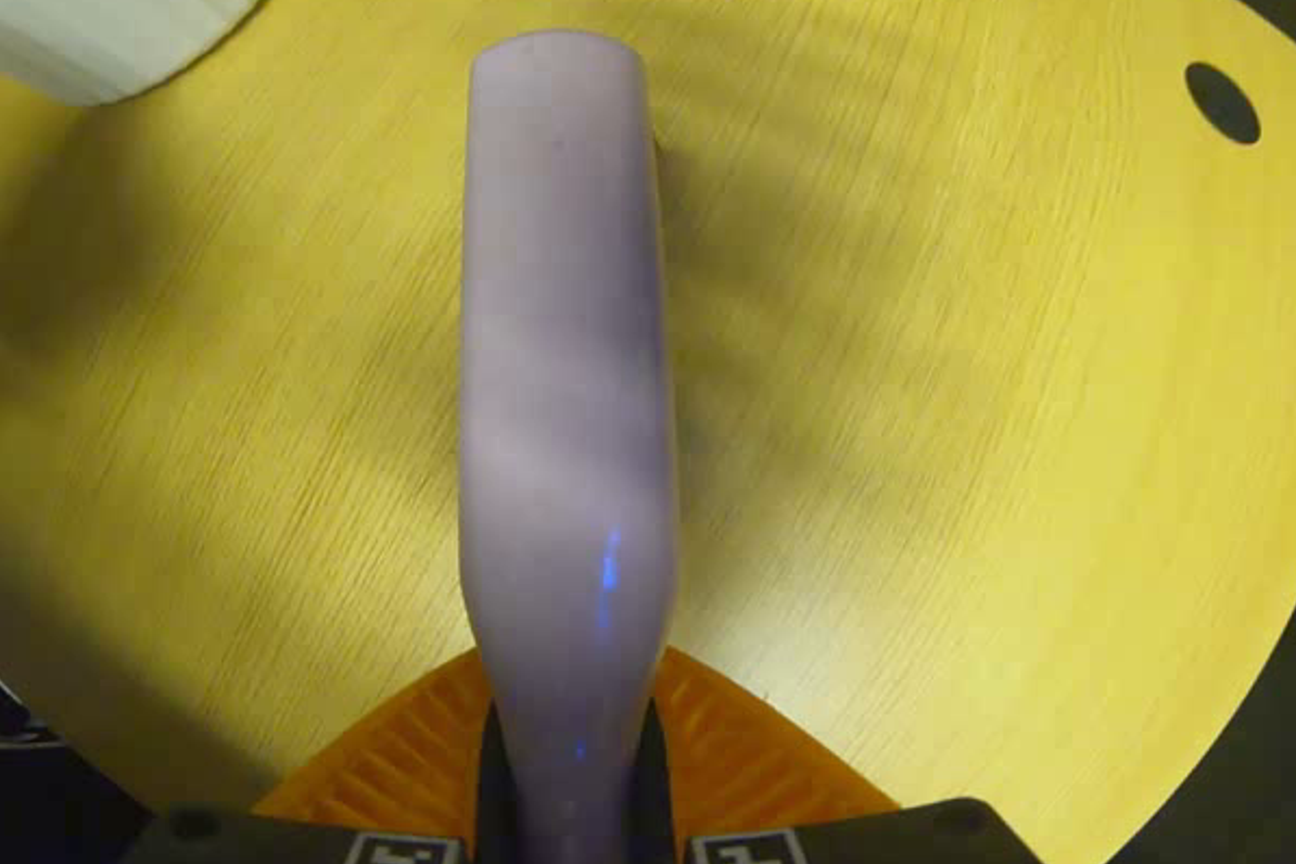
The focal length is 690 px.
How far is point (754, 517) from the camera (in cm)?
17.3
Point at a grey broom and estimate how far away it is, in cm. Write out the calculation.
Position in the image: (567, 411)
Endpoints: (461, 589), (674, 589)
Size in the image = 674 - 461 = 213 px
True size ≈ 3.0 cm
Distance from the camera = focal length × true size / size in the image = 690 × 3.0 / 213 = 9.7 cm
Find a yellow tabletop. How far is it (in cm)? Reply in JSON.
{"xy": [941, 344], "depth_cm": 16.9}
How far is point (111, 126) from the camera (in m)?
0.206
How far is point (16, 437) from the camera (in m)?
0.208
